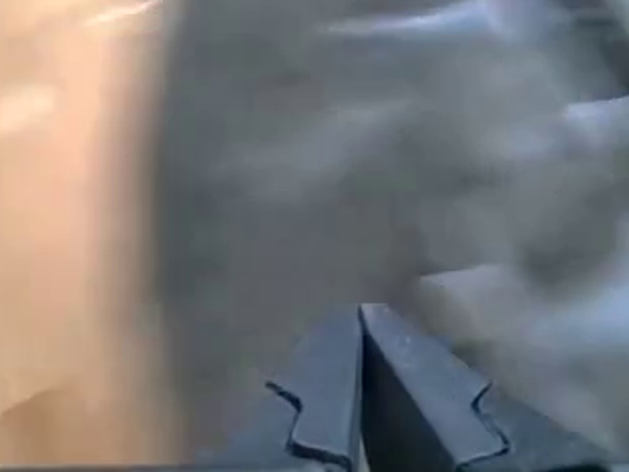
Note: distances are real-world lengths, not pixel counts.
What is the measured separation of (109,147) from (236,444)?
298 mm

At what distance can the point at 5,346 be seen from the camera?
0.319 meters

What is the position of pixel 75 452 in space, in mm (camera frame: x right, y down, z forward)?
(-112, 101, 302)

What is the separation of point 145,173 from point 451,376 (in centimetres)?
27.3

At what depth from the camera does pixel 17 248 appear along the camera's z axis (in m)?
0.330

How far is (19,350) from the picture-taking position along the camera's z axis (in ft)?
1.043

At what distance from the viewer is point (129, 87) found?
339 mm

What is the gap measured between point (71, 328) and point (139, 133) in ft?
0.339

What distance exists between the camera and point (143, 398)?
0.302 meters

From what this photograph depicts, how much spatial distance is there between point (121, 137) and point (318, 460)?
0.301 meters

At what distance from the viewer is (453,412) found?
0.226 ft

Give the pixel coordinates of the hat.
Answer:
(392, 115)

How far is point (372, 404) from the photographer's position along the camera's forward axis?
3.53 inches

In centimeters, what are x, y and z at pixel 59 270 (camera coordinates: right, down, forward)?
(-12.8, 1.7, 32.3)

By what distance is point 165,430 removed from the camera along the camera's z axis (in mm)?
296
